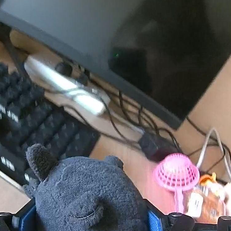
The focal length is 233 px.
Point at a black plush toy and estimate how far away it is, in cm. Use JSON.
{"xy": [88, 208], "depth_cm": 9.9}
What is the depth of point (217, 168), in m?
0.508
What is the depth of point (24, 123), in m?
0.245
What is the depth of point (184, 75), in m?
0.311
